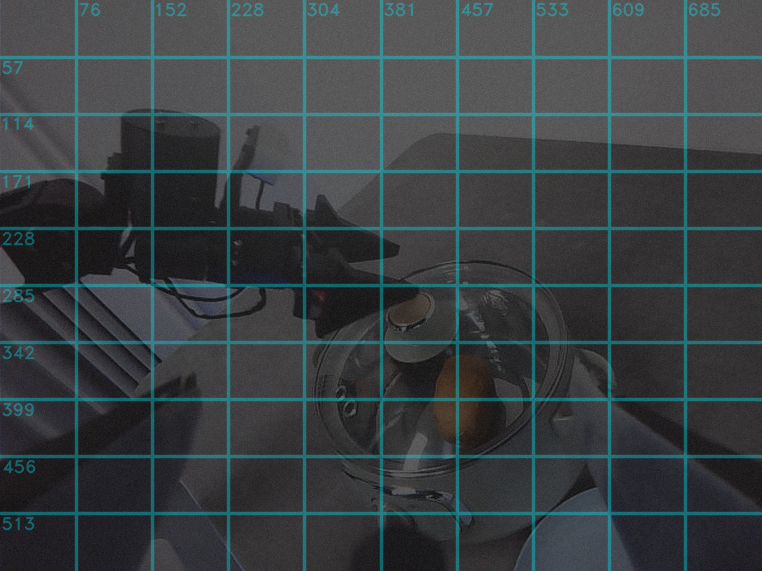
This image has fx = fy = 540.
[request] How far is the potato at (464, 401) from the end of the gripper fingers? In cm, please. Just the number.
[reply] 35.4
